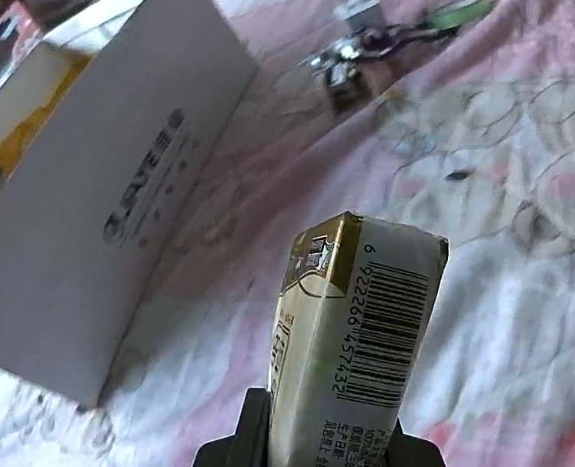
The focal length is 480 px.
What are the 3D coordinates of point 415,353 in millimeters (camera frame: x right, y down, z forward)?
(23, 22, 83)

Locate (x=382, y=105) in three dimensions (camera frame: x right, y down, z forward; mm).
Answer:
(59, -83, 292)

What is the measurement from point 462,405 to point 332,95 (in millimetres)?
212

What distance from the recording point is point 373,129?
28.8 cm

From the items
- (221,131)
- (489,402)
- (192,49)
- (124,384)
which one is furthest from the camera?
(221,131)

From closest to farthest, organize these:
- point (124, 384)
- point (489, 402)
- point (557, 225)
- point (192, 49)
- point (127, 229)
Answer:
point (489, 402), point (557, 225), point (124, 384), point (127, 229), point (192, 49)

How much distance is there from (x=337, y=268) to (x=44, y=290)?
0.725 feet

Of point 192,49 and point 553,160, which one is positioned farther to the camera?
point 192,49

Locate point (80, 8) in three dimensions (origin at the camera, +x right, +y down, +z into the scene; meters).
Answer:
(-0.421, -0.464, 0.823)

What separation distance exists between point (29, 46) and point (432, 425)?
78.2cm

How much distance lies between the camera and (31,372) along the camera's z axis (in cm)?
23.6

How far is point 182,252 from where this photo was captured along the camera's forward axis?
0.312 m

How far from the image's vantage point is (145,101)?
0.301 metres

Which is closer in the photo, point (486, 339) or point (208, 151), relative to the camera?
point (486, 339)

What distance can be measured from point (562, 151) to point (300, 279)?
0.195 meters

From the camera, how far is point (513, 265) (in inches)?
7.74

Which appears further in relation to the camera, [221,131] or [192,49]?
[221,131]

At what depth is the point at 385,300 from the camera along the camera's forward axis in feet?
0.269

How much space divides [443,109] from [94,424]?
0.961 ft

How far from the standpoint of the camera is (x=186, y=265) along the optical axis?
303 mm

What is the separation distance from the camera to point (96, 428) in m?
0.265

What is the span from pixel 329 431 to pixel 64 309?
0.742 feet

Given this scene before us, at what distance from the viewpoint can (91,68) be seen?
10.36 inches
